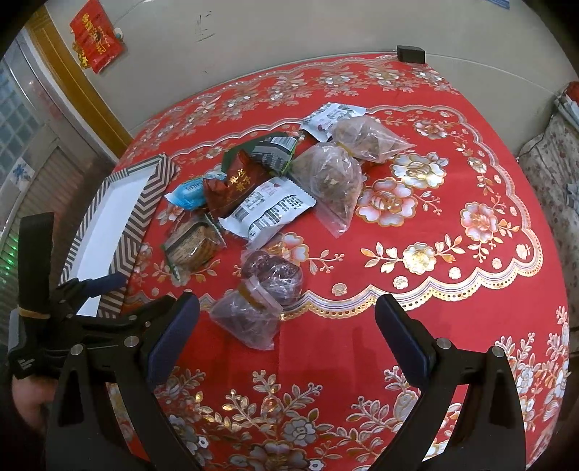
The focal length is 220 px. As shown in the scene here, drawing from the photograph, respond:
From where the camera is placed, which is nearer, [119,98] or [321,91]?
[321,91]

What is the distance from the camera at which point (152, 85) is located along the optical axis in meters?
0.49

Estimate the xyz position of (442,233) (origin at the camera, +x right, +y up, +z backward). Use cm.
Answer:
(13.9, 0.3, -16.5)

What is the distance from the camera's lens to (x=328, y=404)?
129mm

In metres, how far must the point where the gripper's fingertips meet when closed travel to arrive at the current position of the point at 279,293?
0.03

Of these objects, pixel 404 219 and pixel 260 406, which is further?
pixel 404 219

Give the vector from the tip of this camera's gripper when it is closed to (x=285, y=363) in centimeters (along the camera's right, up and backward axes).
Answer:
(-0.2, -6.1, -2.5)

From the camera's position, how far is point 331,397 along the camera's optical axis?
0.13m

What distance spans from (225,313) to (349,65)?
0.53 metres

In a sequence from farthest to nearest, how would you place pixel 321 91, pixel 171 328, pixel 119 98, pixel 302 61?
1. pixel 119 98
2. pixel 302 61
3. pixel 321 91
4. pixel 171 328

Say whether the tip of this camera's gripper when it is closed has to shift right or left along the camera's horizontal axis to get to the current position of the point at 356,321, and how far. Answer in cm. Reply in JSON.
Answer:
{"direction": "right", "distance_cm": 5.2}

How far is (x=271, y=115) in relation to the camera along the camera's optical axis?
12.81 inches

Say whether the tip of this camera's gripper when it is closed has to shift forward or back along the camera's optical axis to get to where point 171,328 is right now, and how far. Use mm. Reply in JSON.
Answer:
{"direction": "back", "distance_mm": 51}

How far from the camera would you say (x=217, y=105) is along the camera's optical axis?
41.8cm

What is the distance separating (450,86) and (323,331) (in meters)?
0.47

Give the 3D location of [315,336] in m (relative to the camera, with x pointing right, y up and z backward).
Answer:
(0.022, -0.076, -0.159)

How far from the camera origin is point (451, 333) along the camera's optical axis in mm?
126

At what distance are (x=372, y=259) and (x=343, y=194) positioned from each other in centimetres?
6.0

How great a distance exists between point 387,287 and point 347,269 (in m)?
0.04

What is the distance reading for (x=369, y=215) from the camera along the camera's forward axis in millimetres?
195

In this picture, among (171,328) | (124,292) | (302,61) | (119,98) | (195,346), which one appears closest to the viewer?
(171,328)

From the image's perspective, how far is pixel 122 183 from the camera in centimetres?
36.5

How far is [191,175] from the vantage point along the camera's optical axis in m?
0.30

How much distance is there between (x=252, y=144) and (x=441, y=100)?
0.32m

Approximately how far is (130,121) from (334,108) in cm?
77.4

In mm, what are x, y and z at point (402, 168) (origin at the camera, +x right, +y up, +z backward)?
(125, 74, -209)

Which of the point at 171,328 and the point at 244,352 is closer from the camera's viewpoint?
the point at 171,328
